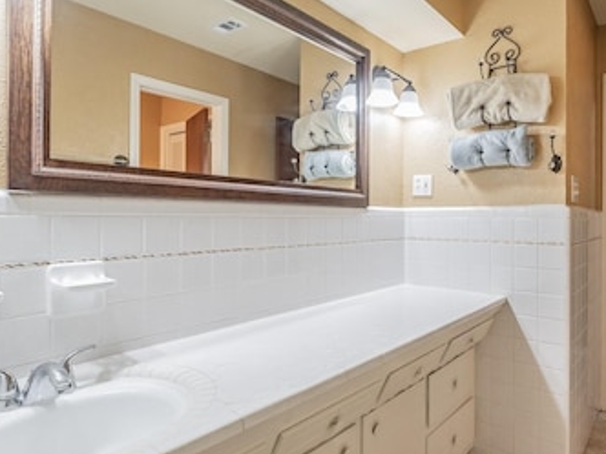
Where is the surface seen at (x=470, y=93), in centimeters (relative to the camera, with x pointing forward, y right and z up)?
(204, 82, 64)

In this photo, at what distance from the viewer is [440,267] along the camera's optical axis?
2.22 m

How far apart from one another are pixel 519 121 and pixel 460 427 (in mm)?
1401

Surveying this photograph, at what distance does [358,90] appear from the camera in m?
2.08

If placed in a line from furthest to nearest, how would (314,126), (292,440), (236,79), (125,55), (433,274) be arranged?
(433,274), (314,126), (236,79), (125,55), (292,440)

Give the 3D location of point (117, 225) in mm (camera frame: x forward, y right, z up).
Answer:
(1257, -478, 7)

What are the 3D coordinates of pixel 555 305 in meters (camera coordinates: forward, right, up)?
(1.85, 1.12, -0.35)

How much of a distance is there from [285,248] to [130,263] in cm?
60

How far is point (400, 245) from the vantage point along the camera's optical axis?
2335 millimetres

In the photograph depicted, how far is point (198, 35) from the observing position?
57.3 inches

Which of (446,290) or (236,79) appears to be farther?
(446,290)

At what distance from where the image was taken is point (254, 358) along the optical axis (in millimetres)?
1206

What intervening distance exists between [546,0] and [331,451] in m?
2.04

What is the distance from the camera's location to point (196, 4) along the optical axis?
144 cm

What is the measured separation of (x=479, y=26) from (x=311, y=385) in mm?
1943

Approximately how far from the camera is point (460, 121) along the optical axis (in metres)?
2.07

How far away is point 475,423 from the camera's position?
213 cm

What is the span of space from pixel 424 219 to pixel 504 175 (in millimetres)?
469

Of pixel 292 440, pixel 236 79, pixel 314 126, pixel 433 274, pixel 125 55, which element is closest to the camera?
pixel 292 440

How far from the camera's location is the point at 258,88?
165cm

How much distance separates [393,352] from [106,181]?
2.92ft

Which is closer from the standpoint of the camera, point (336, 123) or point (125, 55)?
point (125, 55)

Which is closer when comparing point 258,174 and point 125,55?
point 125,55
